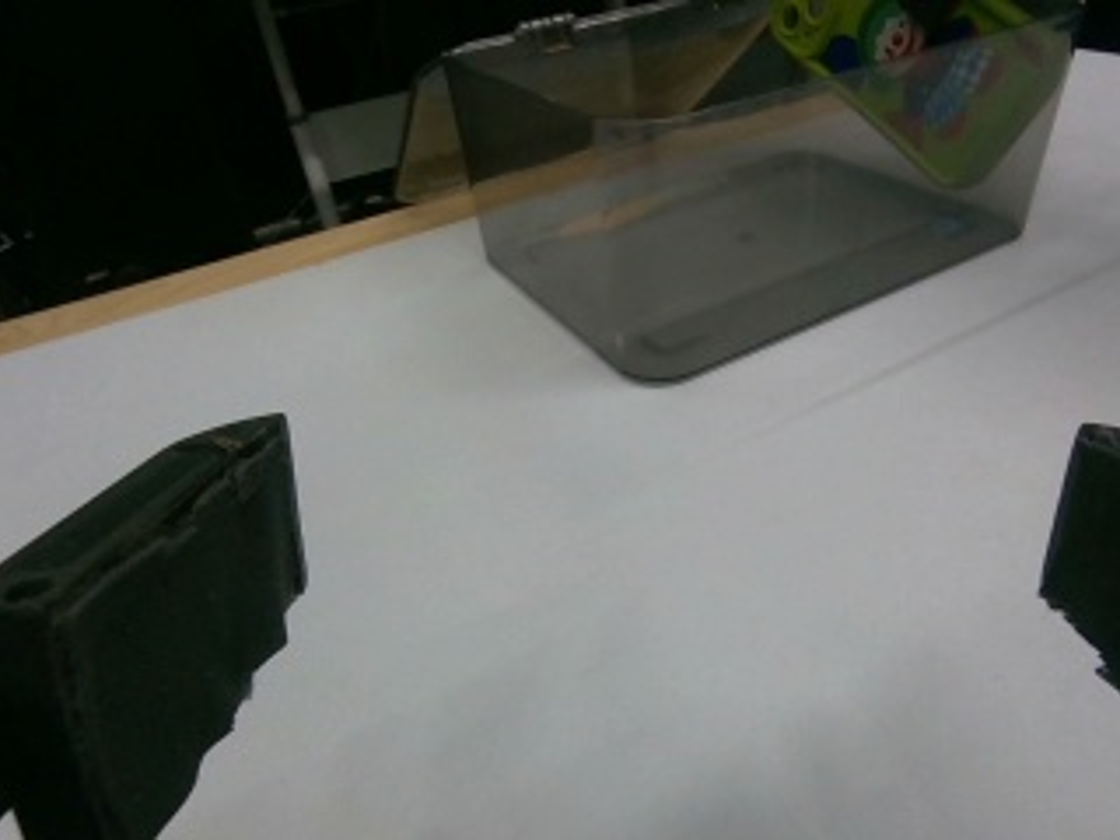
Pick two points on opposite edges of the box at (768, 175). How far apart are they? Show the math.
Actual size ≈ 25.4 cm
Edge pixels: (479, 220), (1047, 133)
Size in pixels = sqrt((1047 - 479)^2 + (220 - 133)^2) = 575 px
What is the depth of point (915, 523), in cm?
22.6
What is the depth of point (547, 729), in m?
0.18
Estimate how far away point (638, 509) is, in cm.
24.1
